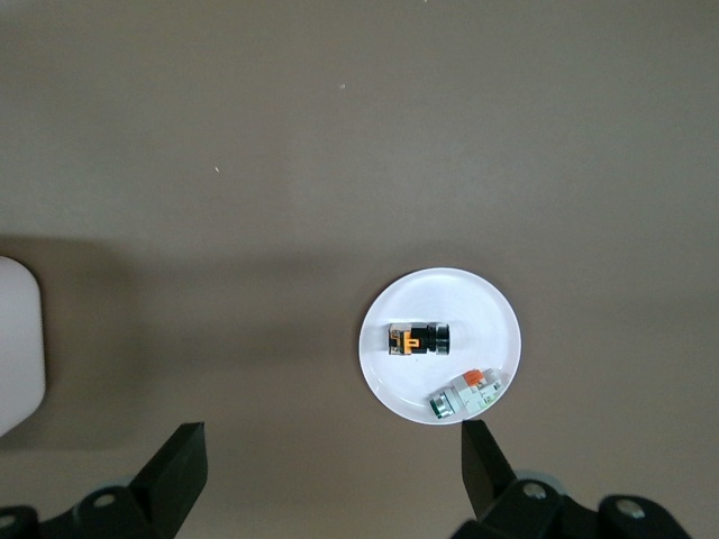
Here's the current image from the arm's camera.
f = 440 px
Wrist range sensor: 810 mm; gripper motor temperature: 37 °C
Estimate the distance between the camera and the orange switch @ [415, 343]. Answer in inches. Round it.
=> 19
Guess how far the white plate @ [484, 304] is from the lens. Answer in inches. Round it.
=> 20
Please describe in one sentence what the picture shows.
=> The picture shows a round white plate holding two small components with orange parts on a plain greyish-brown surface, with black gripper fingers at the lower edge and part of a white rounded object at the left.
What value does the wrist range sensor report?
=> 810 mm
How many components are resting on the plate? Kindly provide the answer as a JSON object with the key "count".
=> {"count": 2}
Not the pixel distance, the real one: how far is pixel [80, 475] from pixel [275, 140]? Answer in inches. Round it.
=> 19
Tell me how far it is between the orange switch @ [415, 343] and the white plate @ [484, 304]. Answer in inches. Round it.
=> 4
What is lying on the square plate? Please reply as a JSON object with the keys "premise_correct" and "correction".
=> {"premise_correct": false, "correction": "The plate is round, not square; small components with orange parts are lying on it."}
